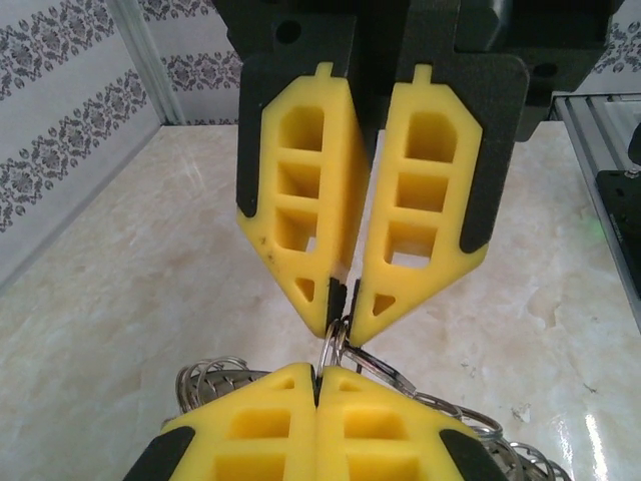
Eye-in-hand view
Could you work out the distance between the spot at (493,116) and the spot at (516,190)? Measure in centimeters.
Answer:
46.8 centimeters
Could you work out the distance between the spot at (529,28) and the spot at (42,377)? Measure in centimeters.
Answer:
49.1 centimeters
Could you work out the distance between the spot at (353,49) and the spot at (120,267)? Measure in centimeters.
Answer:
49.4 centimeters
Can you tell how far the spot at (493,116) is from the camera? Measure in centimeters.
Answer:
7.9 centimeters
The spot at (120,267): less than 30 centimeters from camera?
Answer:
No
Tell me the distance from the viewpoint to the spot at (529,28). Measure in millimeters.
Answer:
99 millimeters
